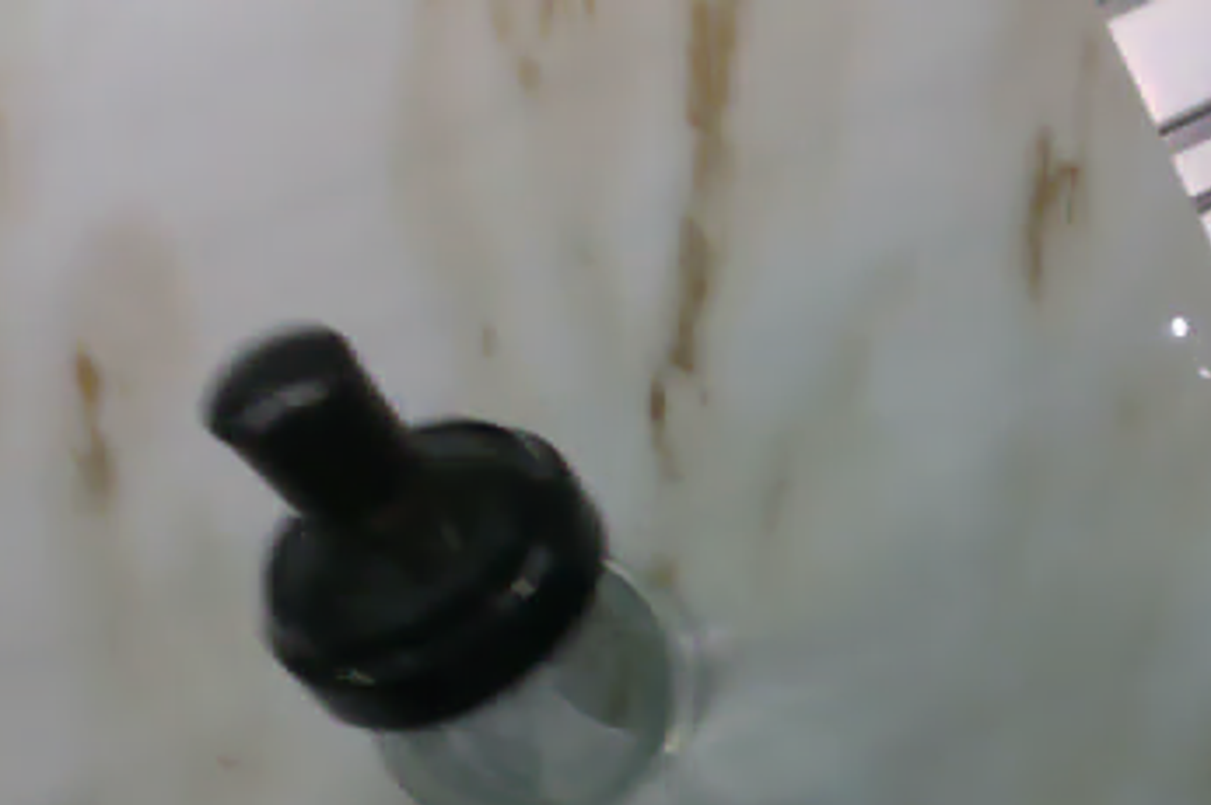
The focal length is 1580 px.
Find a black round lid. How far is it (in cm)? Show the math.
Location: (439, 544)
Edge pixels: (229, 369), (531, 671)
Size in pixels = √((531 − 229)² + (671 − 369)²) = 427 px
Physical size ≈ 6.9 cm
Distance from the camera = focal length × physical size / size in pixels = 1580 × 6.9 / 427 = 25.5 cm
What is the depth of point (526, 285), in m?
0.40
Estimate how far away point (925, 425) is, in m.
0.41
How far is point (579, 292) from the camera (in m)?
0.40
